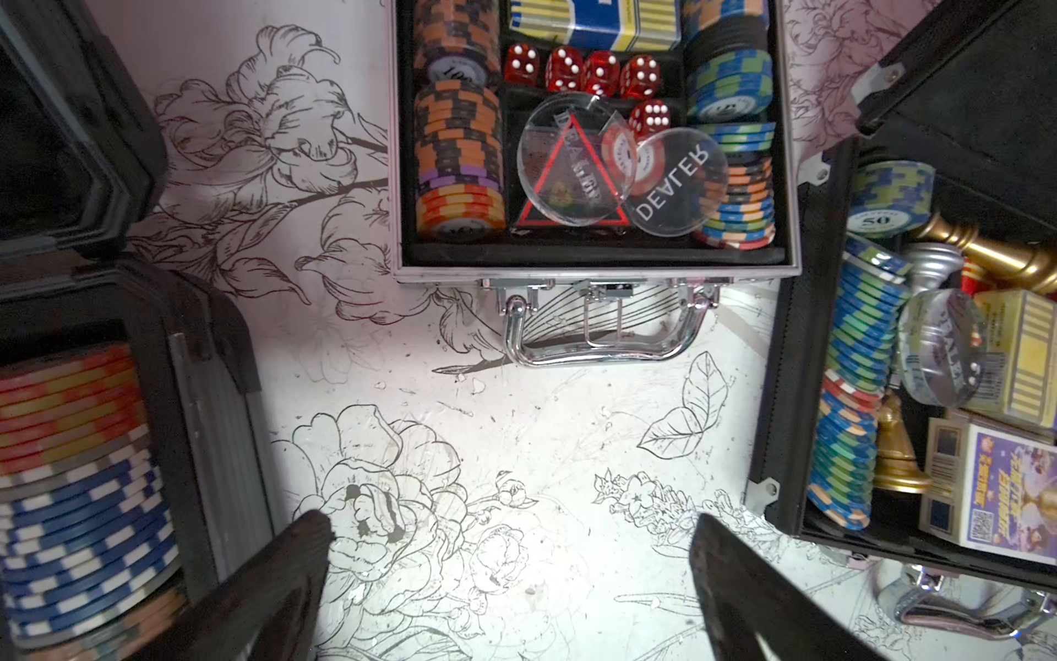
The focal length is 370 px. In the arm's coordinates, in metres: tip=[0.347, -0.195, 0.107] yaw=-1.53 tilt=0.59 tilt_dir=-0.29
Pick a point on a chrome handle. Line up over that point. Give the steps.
Chrome handle: pixel (581, 352)
Where the gripper would land: (472, 447)
Gap right in the image ≈ 0.055 m
Gap up in the image ≈ 0.045 m
Image right, in the arm's axes = (cos(yaw), sin(yaw)) = (cos(-1.53), sin(-1.53)) = (0.041, -0.999)
Image up, in the arm's axes = (-sin(yaw), cos(yaw)) = (0.999, 0.041)
Move = gap right × image right + gap up × image up = 0.055 × (0.041, -0.999) + 0.045 × (0.999, 0.041) = (0.047, -0.053) m
Goal = tip + move = (0.347, -0.195) + (0.047, -0.053) = (0.394, -0.248) m
Length of the move = √(0.047² + (-0.053)²) = 0.071 m
Lined up before the move (within 0.02 m)? 0.071 ≥ 0.02, so no
